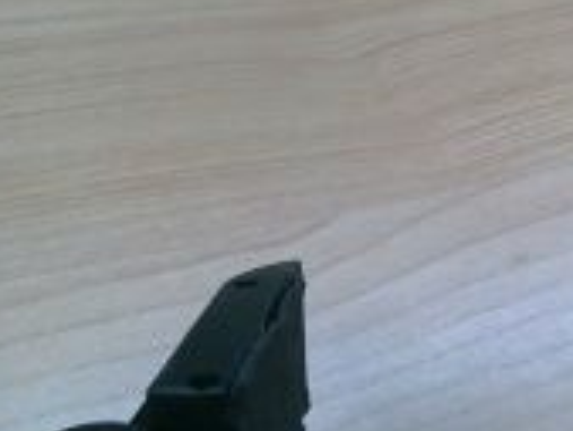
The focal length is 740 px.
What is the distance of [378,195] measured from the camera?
165 mm

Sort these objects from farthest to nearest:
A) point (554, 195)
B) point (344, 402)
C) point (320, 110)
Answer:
point (320, 110) → point (554, 195) → point (344, 402)

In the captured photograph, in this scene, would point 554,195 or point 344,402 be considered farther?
point 554,195

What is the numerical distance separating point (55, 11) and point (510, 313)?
0.472 ft

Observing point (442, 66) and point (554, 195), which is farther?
point (442, 66)

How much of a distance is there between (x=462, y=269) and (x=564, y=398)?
0.113 feet

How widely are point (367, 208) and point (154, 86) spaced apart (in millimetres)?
64

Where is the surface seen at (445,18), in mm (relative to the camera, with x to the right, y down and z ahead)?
(44, -53, 199)

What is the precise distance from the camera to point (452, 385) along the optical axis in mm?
137

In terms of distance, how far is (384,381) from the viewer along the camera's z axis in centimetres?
13.8

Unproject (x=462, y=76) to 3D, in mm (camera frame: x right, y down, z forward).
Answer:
(45, -35, 186)

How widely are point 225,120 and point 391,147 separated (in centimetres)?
4.0

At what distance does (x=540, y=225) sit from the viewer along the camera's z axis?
0.157 metres

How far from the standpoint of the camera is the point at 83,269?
0.160m

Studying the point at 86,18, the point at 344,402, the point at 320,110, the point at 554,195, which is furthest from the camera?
the point at 86,18

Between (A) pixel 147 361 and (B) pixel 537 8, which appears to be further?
(B) pixel 537 8

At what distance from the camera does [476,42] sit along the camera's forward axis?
0.193m

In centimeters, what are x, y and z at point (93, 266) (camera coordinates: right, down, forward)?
(-3.9, 1.1, 16.1)

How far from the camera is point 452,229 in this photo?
0.519 feet

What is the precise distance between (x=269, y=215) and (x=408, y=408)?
54mm

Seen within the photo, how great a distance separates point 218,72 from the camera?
0.631 feet

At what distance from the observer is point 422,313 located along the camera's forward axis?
0.480ft

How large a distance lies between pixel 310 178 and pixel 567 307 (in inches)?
2.52
